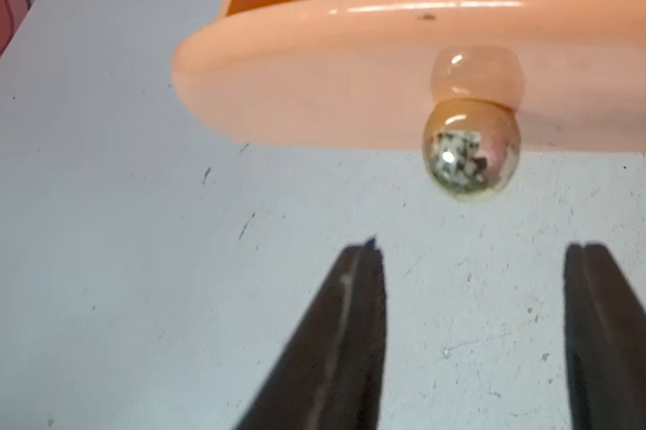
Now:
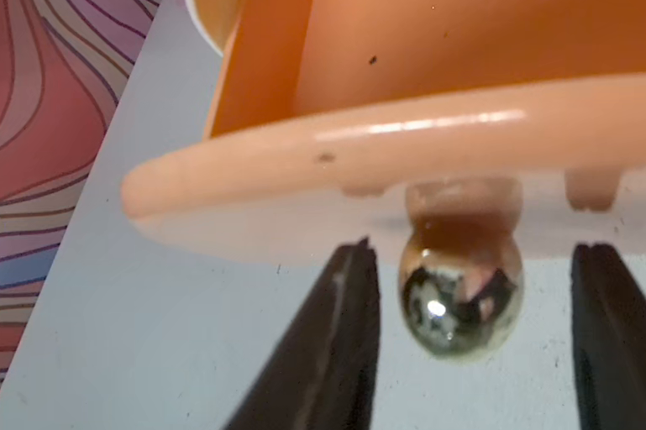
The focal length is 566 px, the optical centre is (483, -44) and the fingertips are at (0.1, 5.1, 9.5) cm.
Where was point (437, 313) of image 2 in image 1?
[452, 163]
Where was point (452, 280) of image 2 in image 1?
[471, 140]
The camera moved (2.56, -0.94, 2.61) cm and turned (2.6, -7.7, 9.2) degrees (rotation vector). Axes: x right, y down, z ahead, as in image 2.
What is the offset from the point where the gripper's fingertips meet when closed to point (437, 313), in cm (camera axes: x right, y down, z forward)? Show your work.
Match in image 1: (452, 163)
Lens distortion: small
Without the rotation = (452, 163) rotated by (-2.6, 7.7, -9.2) degrees = (564, 190)
Parallax in x = 564 - 437 = 127 px
Pixels from centre = 564 - 483 = 81 px
Depth = (focal length * move right - pixels from centre * move ahead) / parallax = (566 * 2.56 - 81 * 2.61) / 127 = (1448.96 - 211.41) / 127 = 1237.55 / 127 = 9.7 cm
Right of the camera: about -0.8 cm
Down from the camera: about 5.8 cm
From the fingertips = (right, down, depth) - fingertips = (-0.8, 5.8, 9.7) - (0.1, 5.1, 9.5) = (-0.9, 0.7, 0.2) cm
Is that point where the fingertips would close? yes
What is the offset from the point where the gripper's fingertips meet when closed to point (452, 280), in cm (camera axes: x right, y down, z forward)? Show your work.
Match in image 1: (471, 140)
Lens distortion: small
Without the rotation = (471, 140) rotated by (-2.6, 7.7, -9.2) degrees = (580, 164)
Parallax in x = 580 - 452 = 128 px
Pixels from centre = 580 - 483 = 97 px
Depth = (focal length * move right - pixels from centre * move ahead) / parallax = (566 * 2.56 - 97 * 2.61) / 128 = (1448.96 - 253.17) / 128 = 1195.79 / 128 = 9.3 cm
Right of the camera: about -0.5 cm
Down from the camera: about 5.0 cm
From the fingertips = (right, down, depth) - fingertips = (-0.5, 5.0, 9.3) - (0.1, 5.1, 9.5) = (-0.6, -0.1, -0.2) cm
Is that point where the fingertips would close? yes
